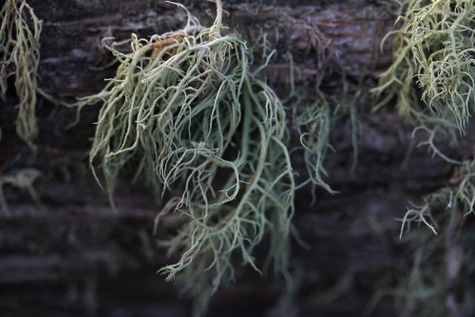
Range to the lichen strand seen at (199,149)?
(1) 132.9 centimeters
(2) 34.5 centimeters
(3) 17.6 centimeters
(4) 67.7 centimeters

(3) 17.6 centimeters

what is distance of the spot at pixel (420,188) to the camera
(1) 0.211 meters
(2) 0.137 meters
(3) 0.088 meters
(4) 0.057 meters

(1) 0.211 meters

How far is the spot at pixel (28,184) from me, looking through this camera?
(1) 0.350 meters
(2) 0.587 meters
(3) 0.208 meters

(3) 0.208 meters

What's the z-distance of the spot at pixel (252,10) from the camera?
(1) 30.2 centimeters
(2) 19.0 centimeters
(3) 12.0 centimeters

(2) 19.0 centimeters

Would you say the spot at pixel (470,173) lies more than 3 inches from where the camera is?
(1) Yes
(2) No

(1) Yes

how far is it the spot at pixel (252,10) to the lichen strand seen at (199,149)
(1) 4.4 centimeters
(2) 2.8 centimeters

(1) 4.4 centimeters

